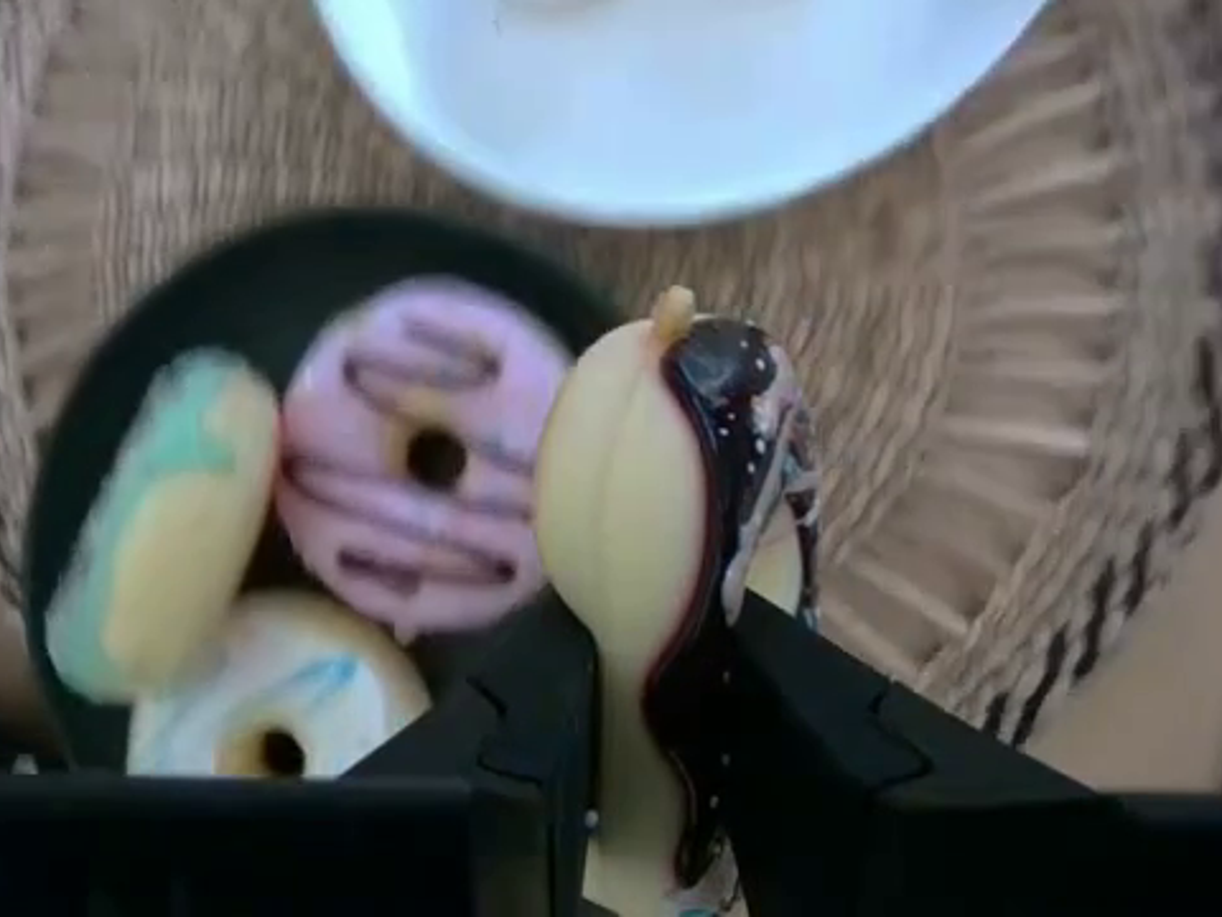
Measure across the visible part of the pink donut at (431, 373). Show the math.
True size ≈ 8.9 cm
Edges: (397, 629), (439, 278)
Size in the image = √((439 - 397)² + (629 - 278)²) = 354 px
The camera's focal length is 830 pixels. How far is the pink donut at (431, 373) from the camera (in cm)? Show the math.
Distance from the camera = focal length × true size / size in the image = 830 × 8.9 / 354 = 20.9 cm
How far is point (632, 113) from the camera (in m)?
0.22
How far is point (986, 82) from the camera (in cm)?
21.0
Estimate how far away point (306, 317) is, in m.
0.23
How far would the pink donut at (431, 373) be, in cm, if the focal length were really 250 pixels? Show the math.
Distance from the camera = focal length × true size / size in the image = 250 × 8.9 / 354 = 6.3 cm
